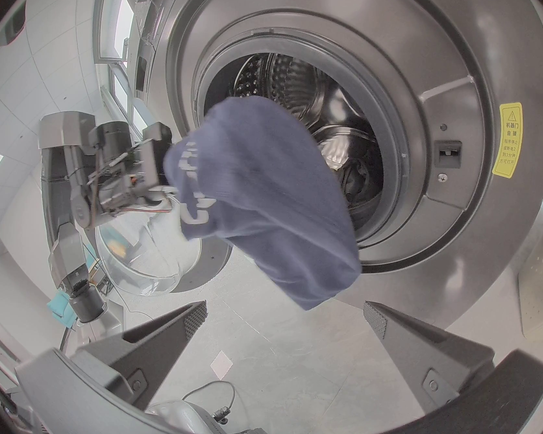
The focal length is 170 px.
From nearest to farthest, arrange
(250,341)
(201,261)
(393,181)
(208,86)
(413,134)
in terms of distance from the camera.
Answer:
(413,134)
(393,181)
(208,86)
(201,261)
(250,341)

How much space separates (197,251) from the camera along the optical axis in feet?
1.31

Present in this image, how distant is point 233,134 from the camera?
0.347 ft

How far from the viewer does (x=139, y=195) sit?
0.577ft

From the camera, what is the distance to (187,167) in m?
0.10

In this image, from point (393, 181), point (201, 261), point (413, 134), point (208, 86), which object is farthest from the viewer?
point (201, 261)

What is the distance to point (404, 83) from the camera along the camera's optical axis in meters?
0.07

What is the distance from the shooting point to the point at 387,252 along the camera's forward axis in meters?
0.20

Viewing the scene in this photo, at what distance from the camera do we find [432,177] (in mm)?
102

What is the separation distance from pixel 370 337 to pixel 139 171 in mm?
602

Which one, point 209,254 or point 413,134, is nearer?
point 413,134

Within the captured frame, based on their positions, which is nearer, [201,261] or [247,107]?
[247,107]

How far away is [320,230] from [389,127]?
0.314 feet

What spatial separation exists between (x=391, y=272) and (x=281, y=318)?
0.45 meters

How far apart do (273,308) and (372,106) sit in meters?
0.65

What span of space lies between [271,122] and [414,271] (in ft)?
0.84

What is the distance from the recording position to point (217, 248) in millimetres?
422

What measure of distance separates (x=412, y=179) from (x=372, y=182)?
0.17 m

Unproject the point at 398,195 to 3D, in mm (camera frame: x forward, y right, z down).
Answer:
(137, 122, -21)

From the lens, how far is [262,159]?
10.7cm

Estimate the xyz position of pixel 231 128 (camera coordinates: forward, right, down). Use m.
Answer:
(0.107, -0.028, -0.060)

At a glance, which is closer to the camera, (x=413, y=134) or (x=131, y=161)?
(x=413, y=134)

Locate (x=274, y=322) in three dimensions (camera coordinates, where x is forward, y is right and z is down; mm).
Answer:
(539, 6, 378)
